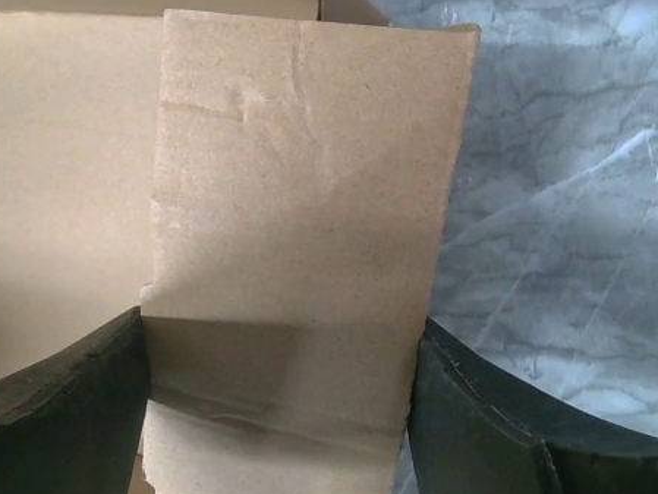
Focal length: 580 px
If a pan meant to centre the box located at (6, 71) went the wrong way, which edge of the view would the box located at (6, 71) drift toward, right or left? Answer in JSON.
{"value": "left"}
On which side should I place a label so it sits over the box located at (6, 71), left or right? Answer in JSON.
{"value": "left"}
